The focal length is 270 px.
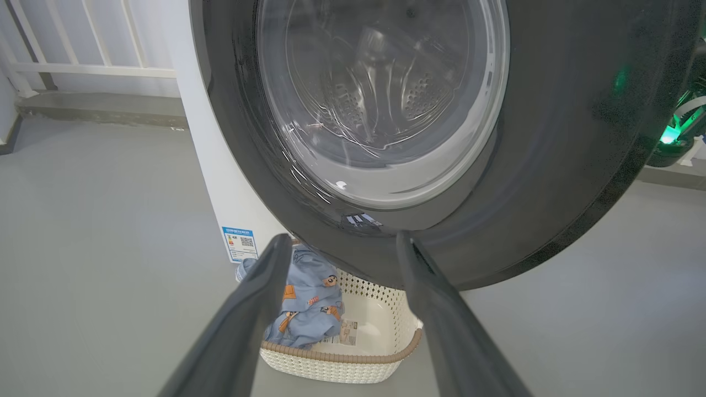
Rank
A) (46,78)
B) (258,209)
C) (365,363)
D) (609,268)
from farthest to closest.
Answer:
(46,78)
(609,268)
(258,209)
(365,363)

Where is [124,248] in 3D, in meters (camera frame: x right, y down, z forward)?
(-0.544, 0.135, 0.646)

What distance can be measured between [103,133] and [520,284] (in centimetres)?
161.8

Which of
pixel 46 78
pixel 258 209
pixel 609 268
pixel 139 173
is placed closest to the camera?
pixel 258 209

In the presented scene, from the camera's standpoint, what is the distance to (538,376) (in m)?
0.47

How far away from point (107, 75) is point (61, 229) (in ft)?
2.85

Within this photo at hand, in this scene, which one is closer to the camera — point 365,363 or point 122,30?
point 365,363

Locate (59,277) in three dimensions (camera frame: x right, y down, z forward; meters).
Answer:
(-0.637, 0.184, 0.569)

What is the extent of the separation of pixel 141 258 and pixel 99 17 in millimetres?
1028

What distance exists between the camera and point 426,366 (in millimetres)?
477

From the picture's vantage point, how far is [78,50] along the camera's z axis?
3.481ft

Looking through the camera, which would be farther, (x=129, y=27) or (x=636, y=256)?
(x=129, y=27)

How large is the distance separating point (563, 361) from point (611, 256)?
0.44m

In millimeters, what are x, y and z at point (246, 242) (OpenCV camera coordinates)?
(-216, 103, 570)

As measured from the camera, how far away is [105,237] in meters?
0.67

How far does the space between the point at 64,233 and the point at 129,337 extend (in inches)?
16.40

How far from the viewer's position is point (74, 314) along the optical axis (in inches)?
19.84

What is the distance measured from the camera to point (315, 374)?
1.348 ft

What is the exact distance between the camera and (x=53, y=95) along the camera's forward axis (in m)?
1.23

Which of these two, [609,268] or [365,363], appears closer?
[365,363]

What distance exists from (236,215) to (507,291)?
24.39 inches

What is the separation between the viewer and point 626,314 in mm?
581

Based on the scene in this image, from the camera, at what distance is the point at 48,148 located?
1.02 metres
